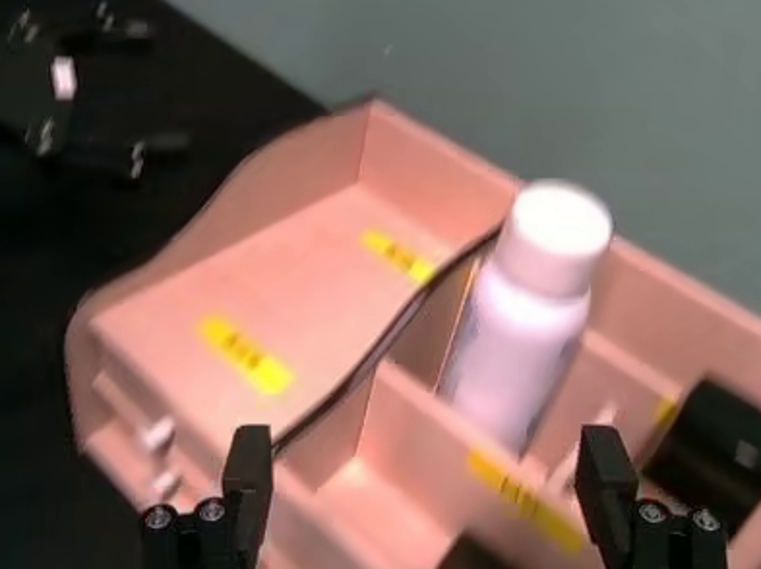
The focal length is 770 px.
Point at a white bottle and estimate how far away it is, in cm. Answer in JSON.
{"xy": [525, 306], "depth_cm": 26.0}
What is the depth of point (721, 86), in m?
0.445
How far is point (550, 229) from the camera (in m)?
0.250
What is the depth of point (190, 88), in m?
0.666
